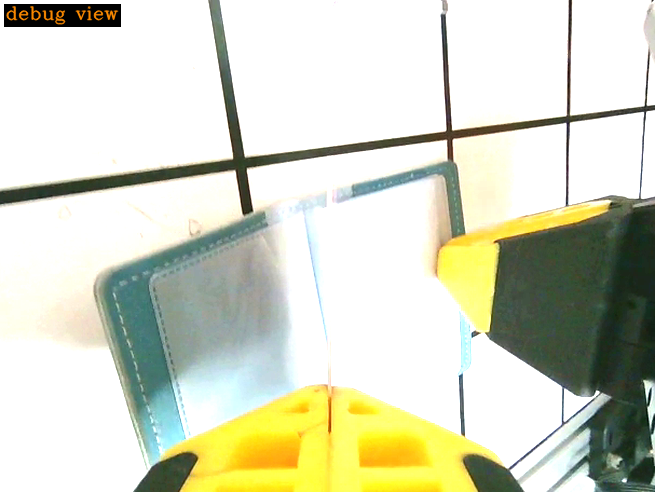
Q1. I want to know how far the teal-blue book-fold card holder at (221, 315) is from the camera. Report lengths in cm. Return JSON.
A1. {"answer_cm": 12.4}

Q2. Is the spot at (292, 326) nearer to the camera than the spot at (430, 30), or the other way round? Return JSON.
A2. {"answer": "spot at (292, 326)"}

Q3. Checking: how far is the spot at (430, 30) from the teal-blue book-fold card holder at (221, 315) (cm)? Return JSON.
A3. {"answer_cm": 14.0}

